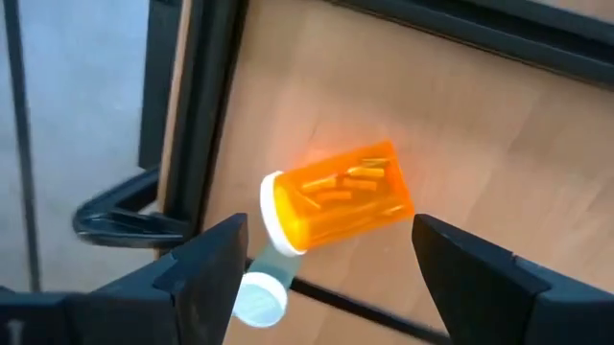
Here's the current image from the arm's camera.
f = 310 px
If detections are sorted by top-left-origin y in descending order, which comes first, the orange bottle @ (338, 197) or the white cap @ (261, 302)?
the white cap

Scanning the photo from top to bottom, do you reach the white cap @ (261, 302) before the orange bottle @ (338, 197)?
no

